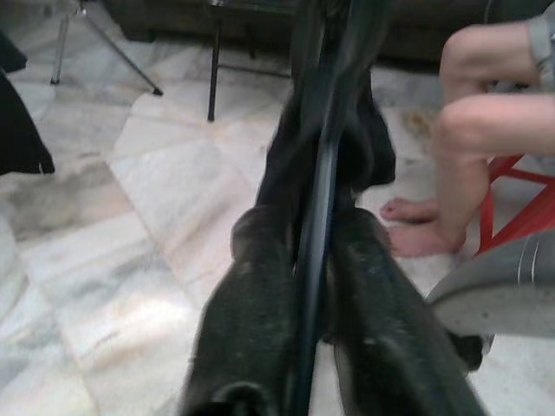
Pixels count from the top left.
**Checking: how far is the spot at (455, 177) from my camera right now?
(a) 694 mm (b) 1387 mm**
(a) 694 mm

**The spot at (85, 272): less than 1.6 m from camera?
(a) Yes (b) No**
(a) Yes

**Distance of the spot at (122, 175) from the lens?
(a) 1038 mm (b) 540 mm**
(a) 1038 mm

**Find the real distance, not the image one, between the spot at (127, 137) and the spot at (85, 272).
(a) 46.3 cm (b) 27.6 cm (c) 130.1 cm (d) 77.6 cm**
(a) 46.3 cm

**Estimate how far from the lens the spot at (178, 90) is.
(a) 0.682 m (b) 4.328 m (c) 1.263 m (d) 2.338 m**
(c) 1.263 m

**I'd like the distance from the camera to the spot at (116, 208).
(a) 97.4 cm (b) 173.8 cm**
(a) 97.4 cm

